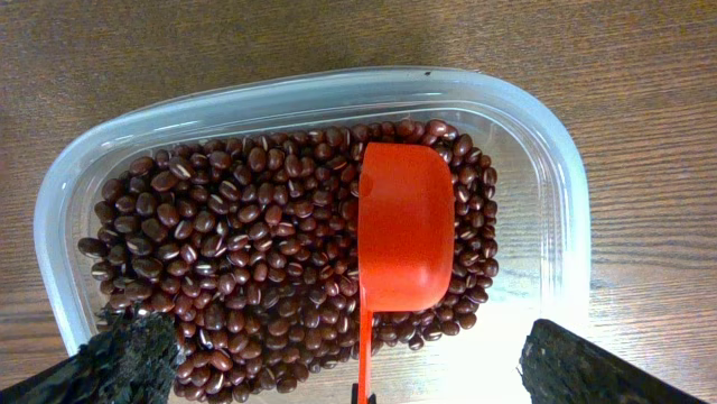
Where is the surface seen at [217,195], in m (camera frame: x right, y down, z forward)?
(-0.044, -0.002, 0.117)

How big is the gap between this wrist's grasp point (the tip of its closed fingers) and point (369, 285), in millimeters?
18

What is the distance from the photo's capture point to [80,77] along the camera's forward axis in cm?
16.8

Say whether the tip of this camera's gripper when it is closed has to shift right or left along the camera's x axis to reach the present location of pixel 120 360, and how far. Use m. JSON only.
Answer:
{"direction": "left", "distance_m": 0.047}

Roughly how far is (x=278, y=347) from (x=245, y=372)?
0.56 inches

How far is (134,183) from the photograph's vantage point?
112 mm

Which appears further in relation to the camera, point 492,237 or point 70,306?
point 492,237

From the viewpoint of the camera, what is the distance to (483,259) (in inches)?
5.66

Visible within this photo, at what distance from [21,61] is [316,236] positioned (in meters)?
0.17

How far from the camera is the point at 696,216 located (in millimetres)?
175

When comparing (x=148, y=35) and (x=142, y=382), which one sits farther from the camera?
(x=148, y=35)

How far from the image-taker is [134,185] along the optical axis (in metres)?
0.11

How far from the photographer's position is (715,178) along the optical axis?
17.1 cm

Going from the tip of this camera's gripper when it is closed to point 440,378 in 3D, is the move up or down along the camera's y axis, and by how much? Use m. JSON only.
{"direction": "down", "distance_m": 0.062}

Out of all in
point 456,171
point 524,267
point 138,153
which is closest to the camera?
point 138,153

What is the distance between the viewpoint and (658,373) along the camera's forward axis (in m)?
0.20

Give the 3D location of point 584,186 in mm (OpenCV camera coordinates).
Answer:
(64, -4, 101)

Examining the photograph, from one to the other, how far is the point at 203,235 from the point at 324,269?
0.04 m

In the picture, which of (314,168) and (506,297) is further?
(506,297)

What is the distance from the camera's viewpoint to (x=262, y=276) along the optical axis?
12.4 cm

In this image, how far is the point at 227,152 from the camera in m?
0.12

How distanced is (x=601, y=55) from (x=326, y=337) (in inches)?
6.63

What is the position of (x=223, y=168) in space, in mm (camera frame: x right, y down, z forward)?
(-43, -10, 118)

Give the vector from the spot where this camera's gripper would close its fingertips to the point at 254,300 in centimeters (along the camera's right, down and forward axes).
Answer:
(-3.4, -0.1, 3.0)

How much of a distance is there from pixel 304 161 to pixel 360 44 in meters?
0.07

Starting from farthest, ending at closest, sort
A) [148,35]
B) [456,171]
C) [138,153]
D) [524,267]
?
[524,267] > [148,35] > [456,171] > [138,153]

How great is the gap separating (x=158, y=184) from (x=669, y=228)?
0.23m
